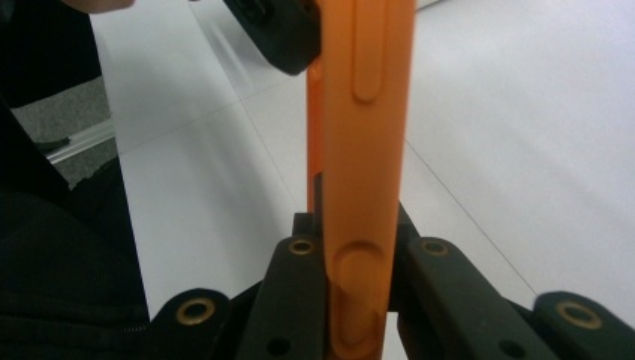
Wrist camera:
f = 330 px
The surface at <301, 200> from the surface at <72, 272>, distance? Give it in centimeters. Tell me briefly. The direct distance between the surface at <301, 200> and the surface at <72, 272> works out to 15.8cm.
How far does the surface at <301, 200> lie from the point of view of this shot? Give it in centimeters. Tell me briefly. In this image, the depth of the surface at <301, 200> is roughly 22.2cm.
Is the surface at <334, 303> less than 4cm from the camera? no
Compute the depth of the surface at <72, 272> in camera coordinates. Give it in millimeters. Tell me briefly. In camera coordinates, the surface at <72, 272> has a depth of 212mm.
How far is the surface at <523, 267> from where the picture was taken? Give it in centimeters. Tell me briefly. The surface at <523, 267> lies at roughly 18.4cm from the camera.
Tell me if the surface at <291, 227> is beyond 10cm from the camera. yes
